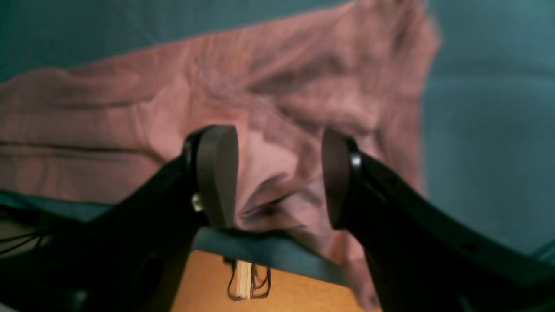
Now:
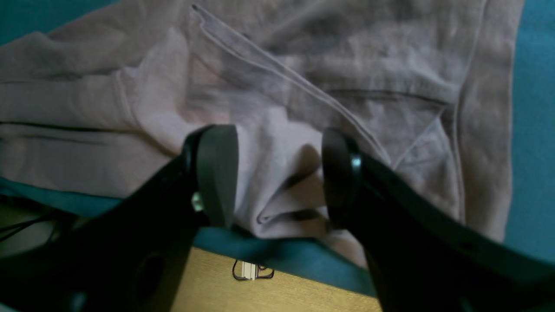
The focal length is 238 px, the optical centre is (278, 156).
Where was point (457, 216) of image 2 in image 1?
hidden
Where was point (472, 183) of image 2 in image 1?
hidden
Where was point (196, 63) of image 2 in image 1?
[195, 100]
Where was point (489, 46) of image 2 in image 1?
[403, 90]
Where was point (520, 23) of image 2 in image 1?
[426, 74]
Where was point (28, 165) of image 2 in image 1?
[46, 181]
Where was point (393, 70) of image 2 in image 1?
[335, 107]
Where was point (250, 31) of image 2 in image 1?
[237, 78]
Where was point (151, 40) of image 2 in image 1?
[161, 81]
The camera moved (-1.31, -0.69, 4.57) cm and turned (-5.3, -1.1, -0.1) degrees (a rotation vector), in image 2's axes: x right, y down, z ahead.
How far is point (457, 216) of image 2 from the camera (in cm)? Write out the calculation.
Same point in image 1: hidden, so can't triangulate
Depth ≈ 11.8 cm
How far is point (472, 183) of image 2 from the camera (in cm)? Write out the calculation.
Same point in image 1: hidden, so can't triangulate
Depth ≈ 11.9 cm
